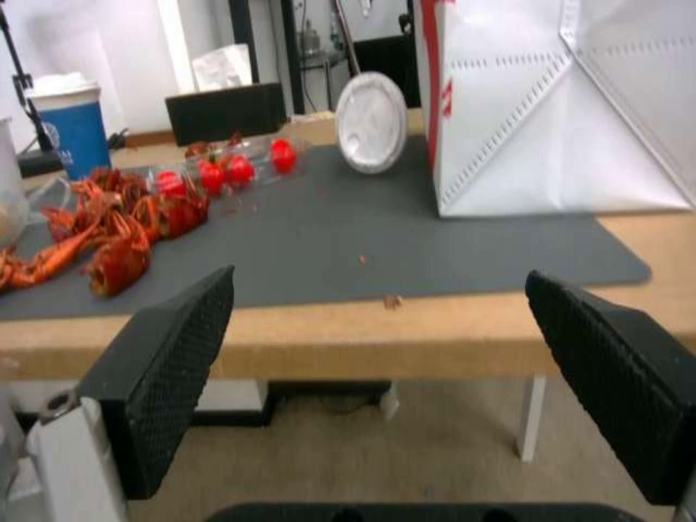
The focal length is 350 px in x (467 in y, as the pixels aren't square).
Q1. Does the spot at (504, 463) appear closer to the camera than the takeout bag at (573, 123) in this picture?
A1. nope

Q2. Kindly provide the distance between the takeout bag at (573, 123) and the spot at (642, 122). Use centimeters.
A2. approximately 4.7 centimeters

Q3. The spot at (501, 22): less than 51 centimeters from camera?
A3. yep

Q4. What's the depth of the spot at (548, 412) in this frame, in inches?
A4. approximately 45.1 inches

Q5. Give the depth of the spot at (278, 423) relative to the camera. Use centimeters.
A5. approximately 119.3 centimeters

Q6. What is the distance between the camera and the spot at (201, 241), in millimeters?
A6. approximately 347 millimeters

